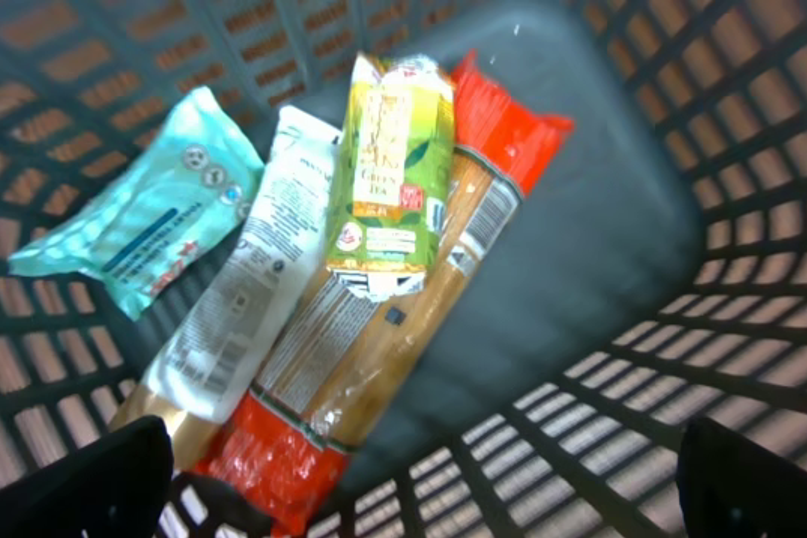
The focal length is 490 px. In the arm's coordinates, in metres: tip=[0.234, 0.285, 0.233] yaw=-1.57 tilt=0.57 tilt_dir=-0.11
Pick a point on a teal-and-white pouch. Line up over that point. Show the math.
Teal-and-white pouch: at (176, 203)
Spot straight below the gripper: (391, 368)
Error right in the picture ≈ -0.118 m
Error up in the picture ≈ 0.089 m
Picture right, in the arm's axes = (cos(yaw), sin(yaw)) = (cos(-1.57), sin(-1.57)) = (0.001, -1.000)
Picture up, in the arm's axes = (-sin(yaw), cos(yaw)) = (1.000, 0.001)
Move = error right × picture right + error up × picture up = -0.118 × (0.001, -1.000) + 0.089 × (1.000, 0.001) = (0.089, 0.118) m
New position = tip + move = (0.234, 0.285) + (0.089, 0.118) = (0.323, 0.403) m
Distance to move = √(0.089² + 0.118²) = 0.148 m
Lined up to begin with (within 0.02 m)? 0.148 ≥ 0.02, so no
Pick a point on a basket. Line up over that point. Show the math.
Basket: at (687, 275)
Spot straight below the gripper: (391, 368)
Error right in the picture ≈ 0.188 m
Error up in the picture ≈ 0.057 m
Picture right, in the arm's axes = (cos(yaw), sin(yaw)) = (cos(-1.57), sin(-1.57)) = (0.001, -1.000)
Picture up, in the arm's axes = (-sin(yaw), cos(yaw)) = (1.000, 0.001)
Move = error right × picture right + error up × picture up = 0.188 × (0.001, -1.000) + 0.057 × (1.000, 0.001) = (0.057, -0.188) m
New position = tip + move = (0.234, 0.285) + (0.057, -0.188) = (0.291, 0.097) m
Distance to move = √(0.057² + (-0.188)²) = 0.196 m
Lined up to begin with (within 0.02 m)? 0.196 ≥ 0.02, so no
